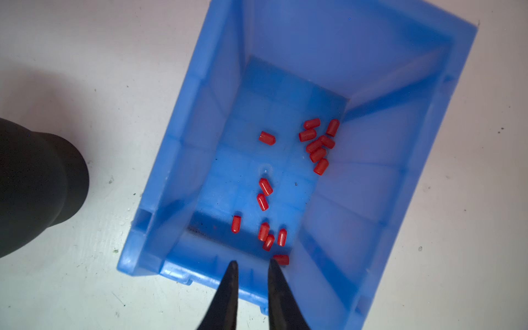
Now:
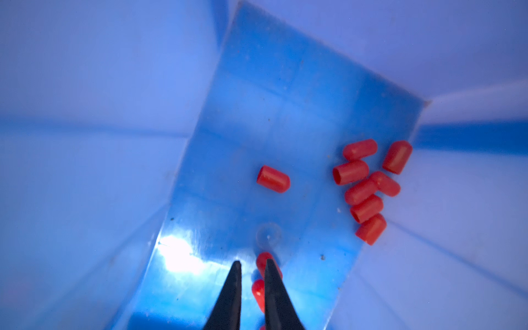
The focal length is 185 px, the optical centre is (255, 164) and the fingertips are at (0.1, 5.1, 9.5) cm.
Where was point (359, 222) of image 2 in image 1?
[314, 162]
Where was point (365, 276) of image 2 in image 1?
[320, 193]
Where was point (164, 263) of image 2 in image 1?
[211, 183]
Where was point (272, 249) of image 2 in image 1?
[267, 177]
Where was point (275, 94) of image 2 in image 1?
[268, 97]
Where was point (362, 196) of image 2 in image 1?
[314, 147]
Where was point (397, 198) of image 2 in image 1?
[334, 149]
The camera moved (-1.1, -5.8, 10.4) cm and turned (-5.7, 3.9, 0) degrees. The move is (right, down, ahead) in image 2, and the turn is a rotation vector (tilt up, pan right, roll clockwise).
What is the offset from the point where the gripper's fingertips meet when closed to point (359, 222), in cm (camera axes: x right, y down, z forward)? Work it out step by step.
Same point in image 1: (314, 162)
Lens distortion: small
Corrected for the turn = (314, 162) rotated by (5.7, -3.9, 0) degrees = (301, 144)
Disparity in y = 144 - 222 = -78 px
Pixels from centre = 144 - 164 = -20 px
Depth = (focal length * move down - pixels from centre * move ahead) / disparity = (185 * (-5.8) - (-20) * 10.4) / (-78) = (-1073 - (-208)) / (-78) = -865 / (-78) = 11.1 cm
Right of the camera: about 6.3 cm
Down from the camera: about 3.3 cm
Offset = (right, down, depth) - fingertips = (6.3, 3.3, 11.1) - (0.1, 5.1, 9.5) = (6.2, -1.8, 1.6) cm
Would closing now pinch that exact spot? no
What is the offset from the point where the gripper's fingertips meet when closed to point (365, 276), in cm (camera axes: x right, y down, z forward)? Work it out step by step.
Same point in image 1: (320, 193)
Lens distortion: small
Corrected for the turn = (320, 193) rotated by (5.7, -3.9, 0) degrees = (306, 174)
Disparity in y = 174 - 276 = -102 px
Pixels from centre = 174 - 164 = 10 px
Depth = (focal length * move down - pixels from centre * move ahead) / disparity = (185 * (-5.8) - 10 * 10.4) / (-102) = (-1073 - 104) / (-102) = -1177 / (-102) = 11.5 cm
Right of the camera: about 6.9 cm
Down from the camera: about 6.5 cm
Offset = (right, down, depth) - fingertips = (6.9, 6.5, 11.5) - (0.1, 5.1, 9.5) = (6.8, 1.4, 2.0) cm
Would closing now pinch that exact spot? no
